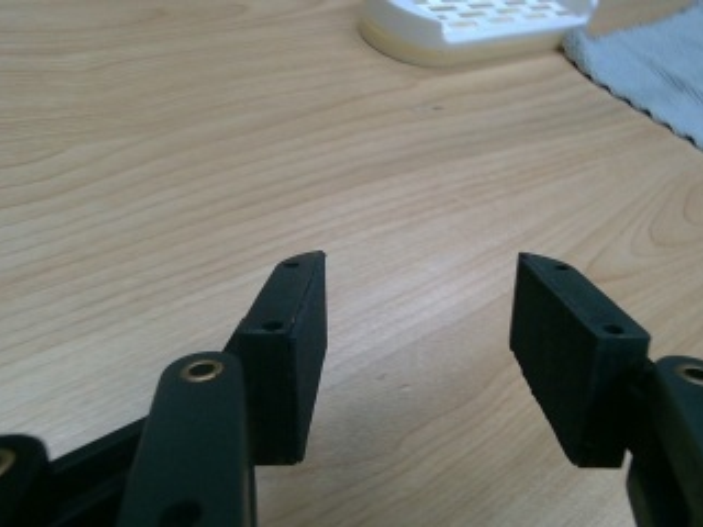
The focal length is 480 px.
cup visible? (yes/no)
No.
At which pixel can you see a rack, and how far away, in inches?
x=475, y=25, 9.9 in
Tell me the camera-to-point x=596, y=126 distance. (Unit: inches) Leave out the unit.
9.7
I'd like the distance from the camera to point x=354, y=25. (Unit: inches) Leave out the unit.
10.6
